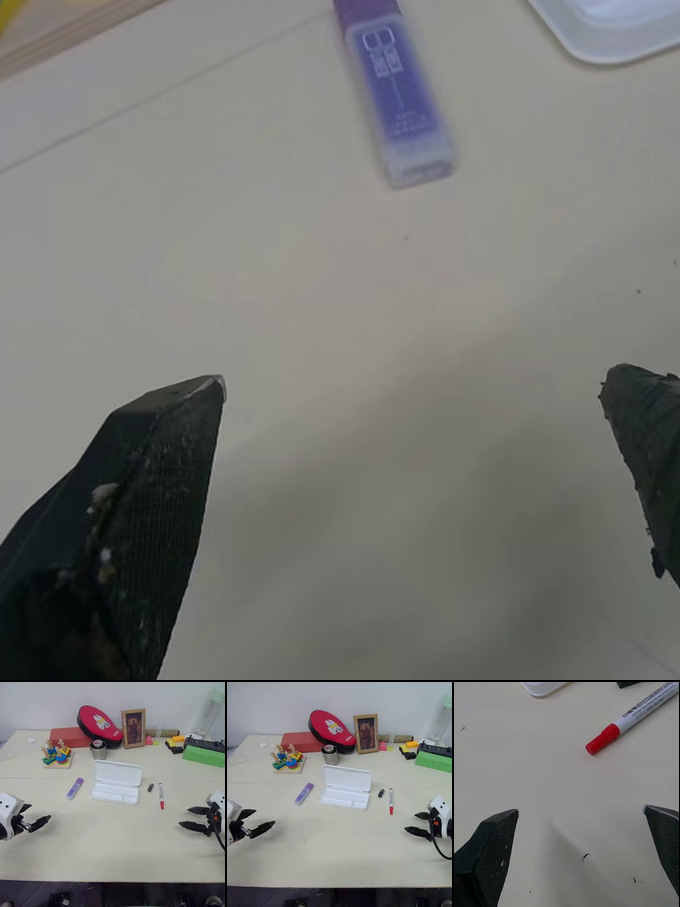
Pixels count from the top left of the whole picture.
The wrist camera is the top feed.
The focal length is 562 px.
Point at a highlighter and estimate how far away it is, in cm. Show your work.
Position in the image: (396, 94)
Endpoints: (366, 96), (423, 78)
Apparent size = √((423 - 366)² + (96 - 78)²) = 60 px
True size ≈ 2.2 cm
Distance from the camera = focal length · true size / apparent size = 562 · 2.2 / 60 = 20.6 cm
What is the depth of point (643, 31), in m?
0.219
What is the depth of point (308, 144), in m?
0.227
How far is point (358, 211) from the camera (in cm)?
20.7
